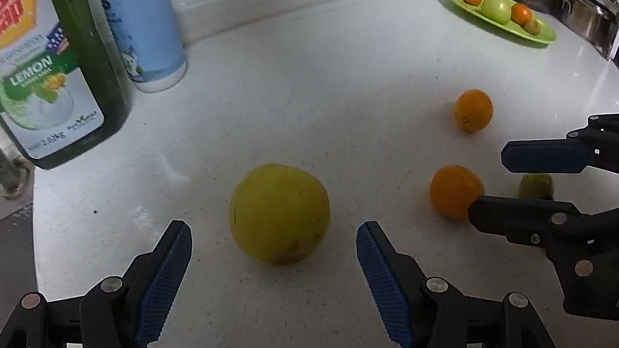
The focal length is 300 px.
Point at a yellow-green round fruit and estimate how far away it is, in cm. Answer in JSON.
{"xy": [278, 210], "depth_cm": 12.6}
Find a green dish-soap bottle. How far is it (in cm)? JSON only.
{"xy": [50, 97], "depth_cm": 17.4}
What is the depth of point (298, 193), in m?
0.130
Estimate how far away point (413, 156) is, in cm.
19.6
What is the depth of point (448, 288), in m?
0.070
